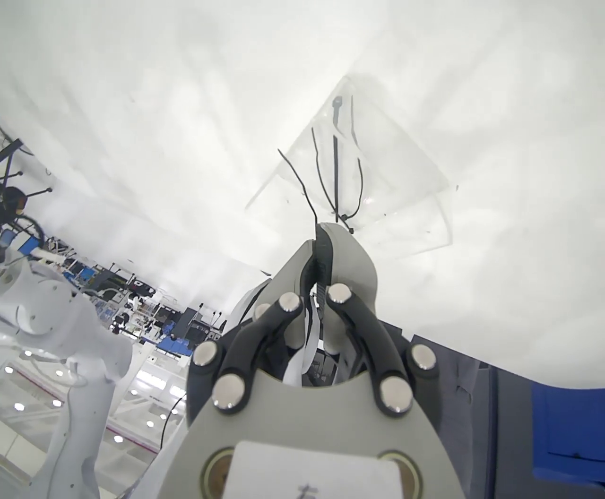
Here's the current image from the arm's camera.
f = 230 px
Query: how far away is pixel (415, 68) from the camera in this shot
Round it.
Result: 9 cm.
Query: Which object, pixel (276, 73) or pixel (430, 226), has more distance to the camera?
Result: Pixel (430, 226).
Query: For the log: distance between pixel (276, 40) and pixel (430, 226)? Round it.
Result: 15 cm.
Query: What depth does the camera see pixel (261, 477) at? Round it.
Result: 4 cm.
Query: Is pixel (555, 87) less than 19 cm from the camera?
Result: Yep.
